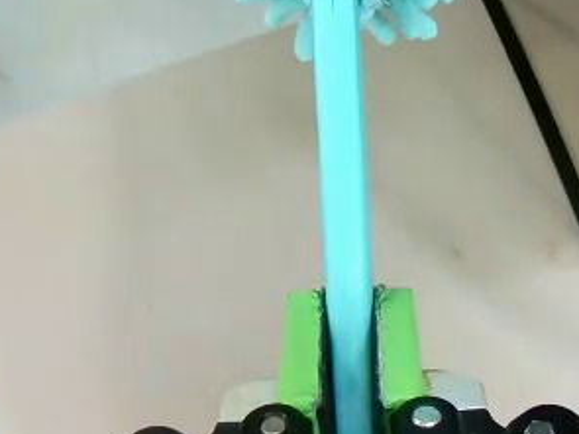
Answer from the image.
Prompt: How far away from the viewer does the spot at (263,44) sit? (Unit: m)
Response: 0.449m from the camera.

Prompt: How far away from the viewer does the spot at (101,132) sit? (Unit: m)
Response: 0.454m from the camera.

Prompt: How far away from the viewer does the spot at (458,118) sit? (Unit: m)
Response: 0.423m from the camera.

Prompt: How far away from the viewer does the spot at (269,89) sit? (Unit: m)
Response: 0.443m from the camera.

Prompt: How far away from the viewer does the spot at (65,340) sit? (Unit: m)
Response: 0.436m from the camera.

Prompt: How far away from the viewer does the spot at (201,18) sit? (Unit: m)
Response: 1.450m from the camera.

